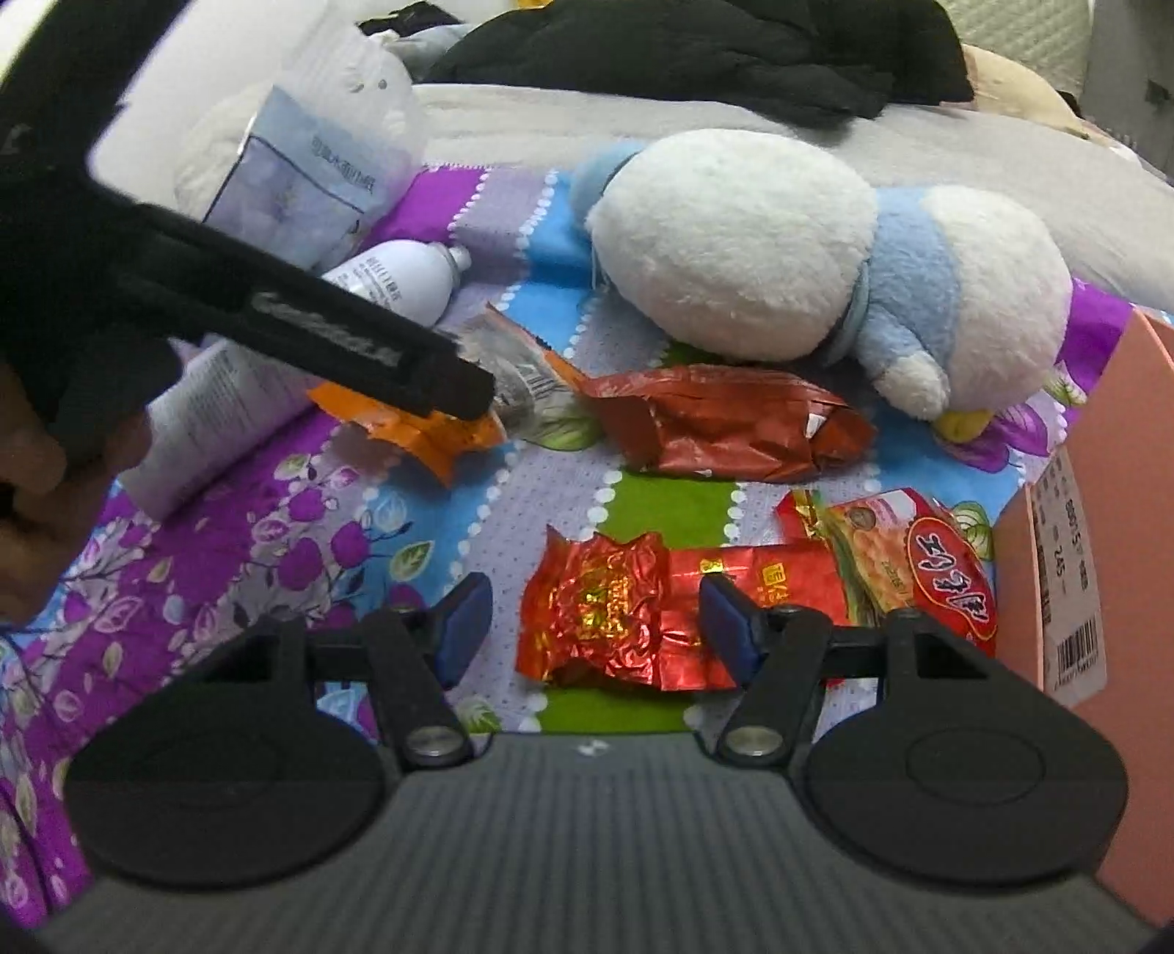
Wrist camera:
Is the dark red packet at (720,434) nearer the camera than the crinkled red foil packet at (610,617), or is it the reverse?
the crinkled red foil packet
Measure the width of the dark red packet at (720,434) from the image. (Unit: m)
0.046 m
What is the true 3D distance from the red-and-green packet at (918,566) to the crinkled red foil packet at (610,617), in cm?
11.3 cm
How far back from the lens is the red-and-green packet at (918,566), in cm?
16.9 cm
